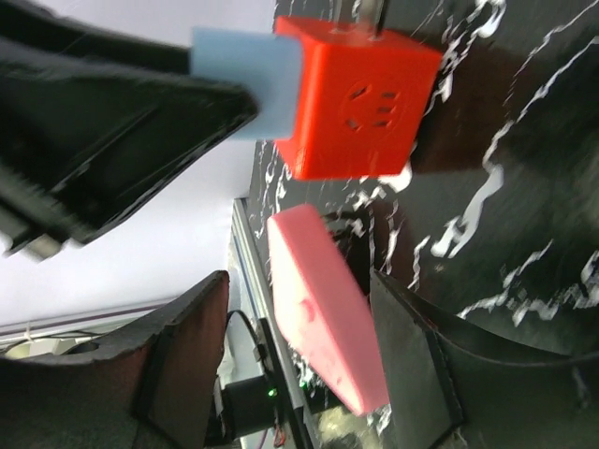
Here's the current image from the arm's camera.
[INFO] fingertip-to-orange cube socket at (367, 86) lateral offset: right: 28 millimeters
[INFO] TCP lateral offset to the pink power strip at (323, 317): right: 13 millimeters
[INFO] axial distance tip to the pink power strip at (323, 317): 16 millimeters
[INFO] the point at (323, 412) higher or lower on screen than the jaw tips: lower
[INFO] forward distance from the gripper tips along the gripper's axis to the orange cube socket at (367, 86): 56 millimeters
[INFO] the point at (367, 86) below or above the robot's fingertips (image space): above
